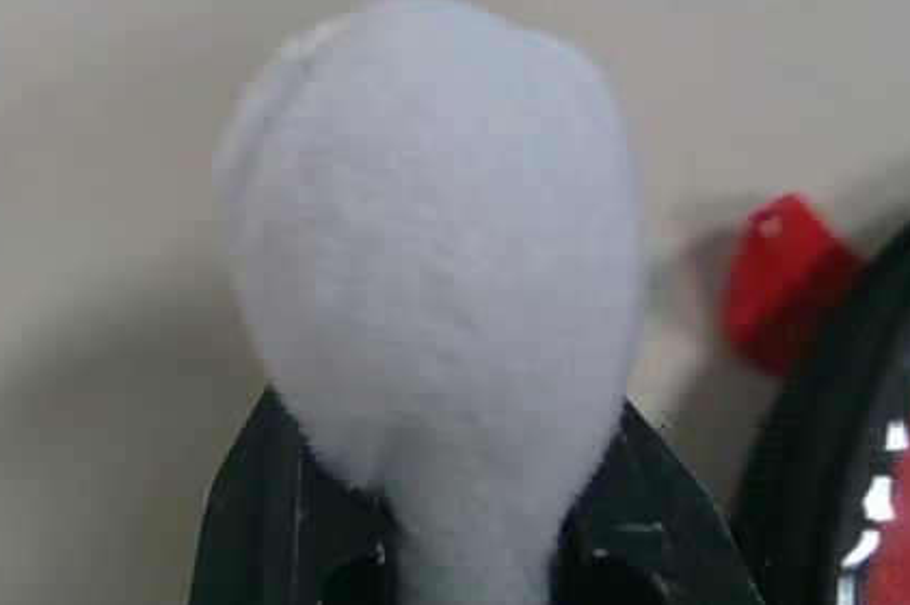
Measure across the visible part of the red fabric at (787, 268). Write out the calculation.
True size ≈ 2.4 cm
Endpoints: (732, 345), (821, 222)
Apparent size = √((821 − 732)² + (345 − 222)²) = 152 px
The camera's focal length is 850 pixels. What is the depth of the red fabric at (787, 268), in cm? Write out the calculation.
Distance from the camera = focal length × true size / apparent size = 850 × 2.4 / 152 = 13.4 cm
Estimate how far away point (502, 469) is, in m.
0.062
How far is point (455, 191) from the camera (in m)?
0.060
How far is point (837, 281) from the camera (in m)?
0.131
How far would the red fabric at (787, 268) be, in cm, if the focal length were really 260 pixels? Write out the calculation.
Distance from the camera = focal length × true size / apparent size = 260 × 2.4 / 152 = 4.1 cm
